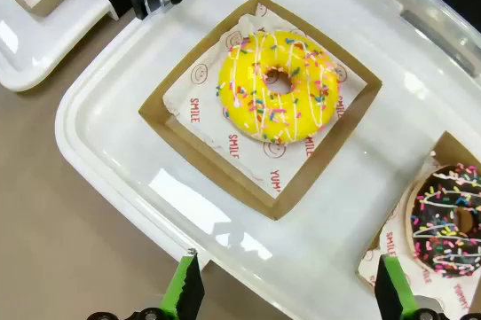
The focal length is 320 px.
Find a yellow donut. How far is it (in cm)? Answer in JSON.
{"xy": [273, 117], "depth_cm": 22.6}
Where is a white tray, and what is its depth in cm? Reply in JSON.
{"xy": [299, 259], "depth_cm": 24.5}
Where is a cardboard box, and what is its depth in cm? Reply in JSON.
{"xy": [193, 148], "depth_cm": 24.4}
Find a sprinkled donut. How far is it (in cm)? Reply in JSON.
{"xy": [454, 201], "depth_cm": 22.8}
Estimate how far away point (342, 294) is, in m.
0.243
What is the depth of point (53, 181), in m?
0.234
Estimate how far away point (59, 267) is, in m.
0.223
